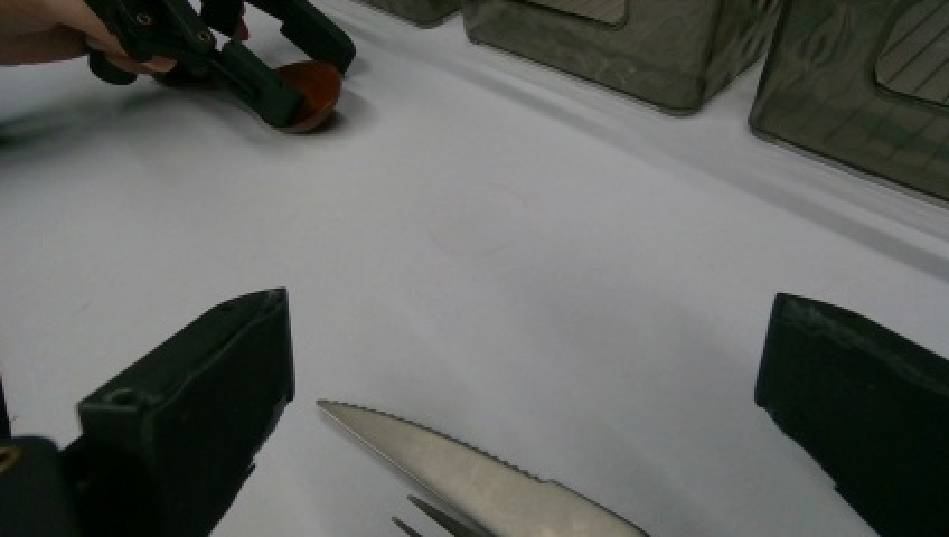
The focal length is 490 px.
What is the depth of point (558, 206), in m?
0.187
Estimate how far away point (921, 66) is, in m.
0.144
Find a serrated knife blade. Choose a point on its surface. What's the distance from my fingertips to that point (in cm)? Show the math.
Where the fingertips would meet: pixel (512, 296), depth ≈ 11.2 cm
Serrated knife blade: pixel (522, 506), depth ≈ 12.2 cm
Ahead = object depth - fingertip depth = 12.2 - 11.2 = 1.0 cm
Right of the fingertips ≈ 0.3 cm
Down from the fingertips ≈ 5.3 cm
Distance = sqrt(ahead^2 + right^2 + down^2) = sqrt(1.0^2 + 0.3^2 + 5.3^2) = 5.4 cm
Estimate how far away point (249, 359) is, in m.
0.067
